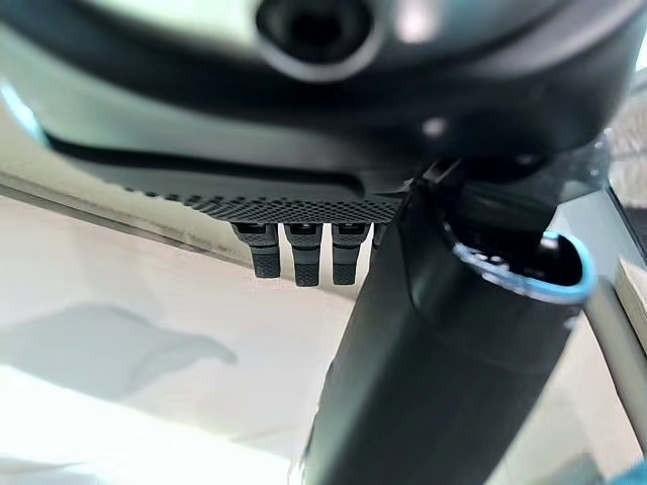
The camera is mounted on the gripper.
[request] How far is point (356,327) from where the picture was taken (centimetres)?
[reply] 7.9 centimetres
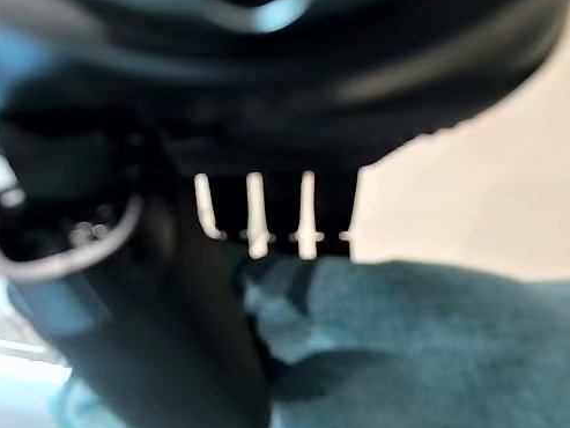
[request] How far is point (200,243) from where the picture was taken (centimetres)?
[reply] 7.3 centimetres
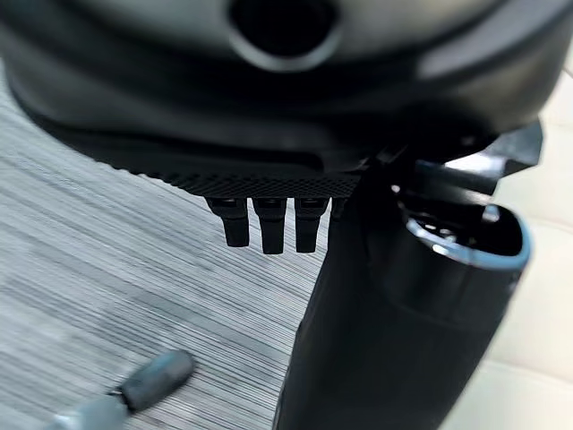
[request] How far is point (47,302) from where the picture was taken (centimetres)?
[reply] 52.1 centimetres
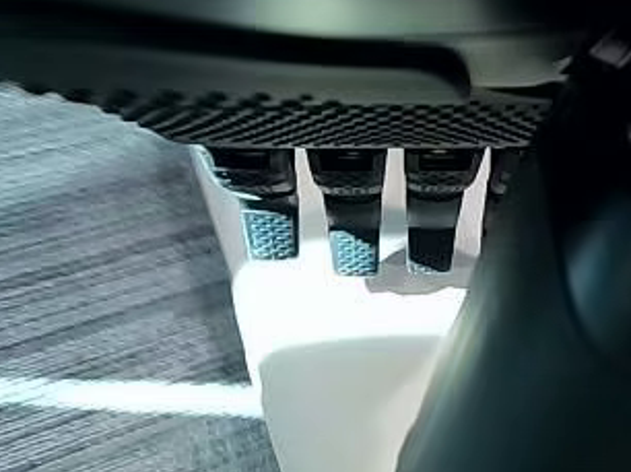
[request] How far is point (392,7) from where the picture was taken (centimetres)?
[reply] 5.4 centimetres
